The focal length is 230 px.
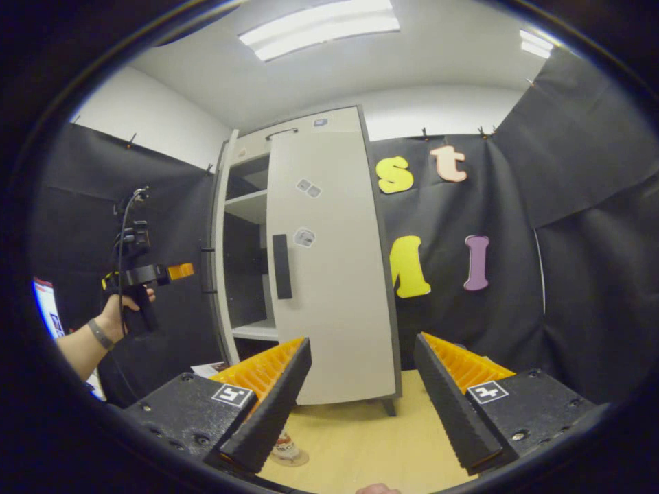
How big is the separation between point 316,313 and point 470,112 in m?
1.904

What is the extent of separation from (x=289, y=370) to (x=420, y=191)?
1118 millimetres

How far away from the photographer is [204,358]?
874 mm

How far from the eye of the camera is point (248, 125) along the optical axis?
2.058 m

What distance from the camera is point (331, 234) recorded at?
1.642ft

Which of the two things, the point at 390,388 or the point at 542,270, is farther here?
the point at 542,270

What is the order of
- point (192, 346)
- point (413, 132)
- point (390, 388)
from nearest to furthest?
point (390, 388)
point (192, 346)
point (413, 132)

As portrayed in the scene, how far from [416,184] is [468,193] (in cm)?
28.7

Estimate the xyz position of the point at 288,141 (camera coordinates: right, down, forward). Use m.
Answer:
(-0.130, -0.354, 0.581)

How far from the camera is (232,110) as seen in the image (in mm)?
1745

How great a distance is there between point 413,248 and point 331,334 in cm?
67.8

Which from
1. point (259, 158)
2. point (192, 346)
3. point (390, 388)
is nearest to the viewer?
point (390, 388)

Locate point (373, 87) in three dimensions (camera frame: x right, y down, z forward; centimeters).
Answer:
(35.6, -178.1, 158.3)

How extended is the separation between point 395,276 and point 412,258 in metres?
0.124

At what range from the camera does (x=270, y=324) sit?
73.0cm

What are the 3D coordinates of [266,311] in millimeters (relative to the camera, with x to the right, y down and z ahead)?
(-273, 302, 865)

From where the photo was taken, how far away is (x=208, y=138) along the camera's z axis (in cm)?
174.7

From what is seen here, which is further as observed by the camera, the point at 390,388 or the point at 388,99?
the point at 388,99

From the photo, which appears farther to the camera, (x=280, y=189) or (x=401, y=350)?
(x=401, y=350)

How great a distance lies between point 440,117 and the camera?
1.222 m

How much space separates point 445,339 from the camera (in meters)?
0.882

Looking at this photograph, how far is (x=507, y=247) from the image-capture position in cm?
83.3

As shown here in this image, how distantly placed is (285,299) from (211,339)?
0.847m
